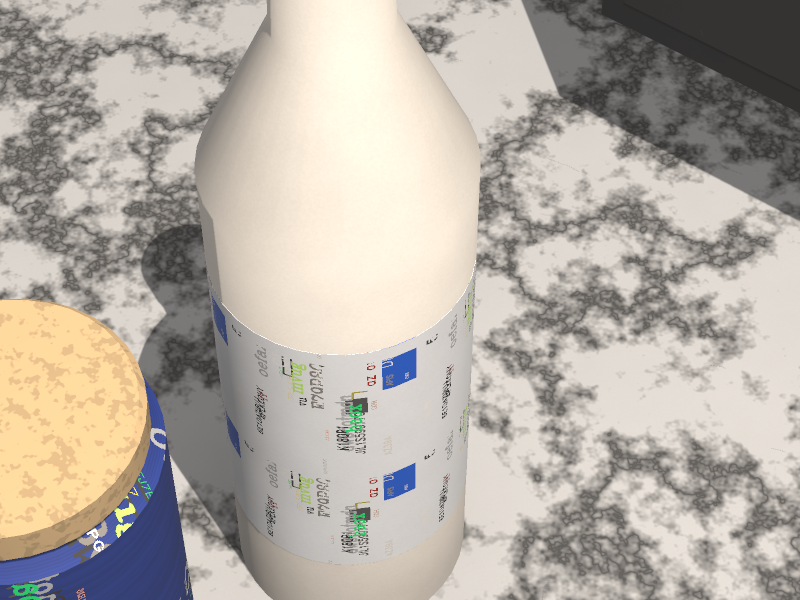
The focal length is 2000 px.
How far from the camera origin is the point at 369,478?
585 mm

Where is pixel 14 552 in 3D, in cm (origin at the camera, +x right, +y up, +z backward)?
(-10.2, -6.7, -52.8)

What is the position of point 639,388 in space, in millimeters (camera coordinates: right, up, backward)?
(85, -32, -713)

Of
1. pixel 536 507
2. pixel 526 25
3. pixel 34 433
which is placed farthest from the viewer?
pixel 526 25

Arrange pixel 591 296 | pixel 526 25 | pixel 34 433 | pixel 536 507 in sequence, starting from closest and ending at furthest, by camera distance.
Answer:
pixel 34 433 < pixel 536 507 < pixel 591 296 < pixel 526 25

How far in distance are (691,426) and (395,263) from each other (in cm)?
22.5

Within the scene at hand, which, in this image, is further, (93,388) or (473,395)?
(473,395)

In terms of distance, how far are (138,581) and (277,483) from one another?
54mm

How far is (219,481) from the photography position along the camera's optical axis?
689 millimetres

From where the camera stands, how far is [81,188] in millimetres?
771

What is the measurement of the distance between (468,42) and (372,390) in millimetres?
301

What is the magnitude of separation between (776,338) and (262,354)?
9.87 inches

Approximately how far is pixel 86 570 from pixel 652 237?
29.6 cm

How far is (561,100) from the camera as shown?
799mm

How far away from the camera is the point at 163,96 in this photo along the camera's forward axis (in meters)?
0.80

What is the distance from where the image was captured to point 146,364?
71.9cm

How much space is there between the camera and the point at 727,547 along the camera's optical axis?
2.206 ft

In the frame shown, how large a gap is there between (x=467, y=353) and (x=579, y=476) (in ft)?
0.42

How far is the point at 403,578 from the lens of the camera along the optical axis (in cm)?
63.8

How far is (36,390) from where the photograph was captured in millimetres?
548

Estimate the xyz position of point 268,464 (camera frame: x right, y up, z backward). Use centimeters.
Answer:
(-3.9, -4.9, -59.1)

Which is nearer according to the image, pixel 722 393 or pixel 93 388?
pixel 93 388

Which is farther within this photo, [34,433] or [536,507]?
[536,507]
